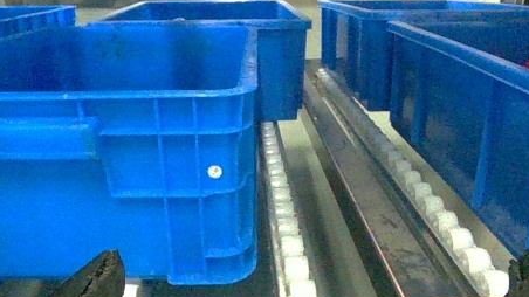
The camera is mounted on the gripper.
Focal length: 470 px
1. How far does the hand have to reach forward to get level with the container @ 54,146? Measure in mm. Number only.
202
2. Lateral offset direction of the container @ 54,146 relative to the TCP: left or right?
left
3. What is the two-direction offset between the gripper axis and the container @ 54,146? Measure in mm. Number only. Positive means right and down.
[-155, 78]
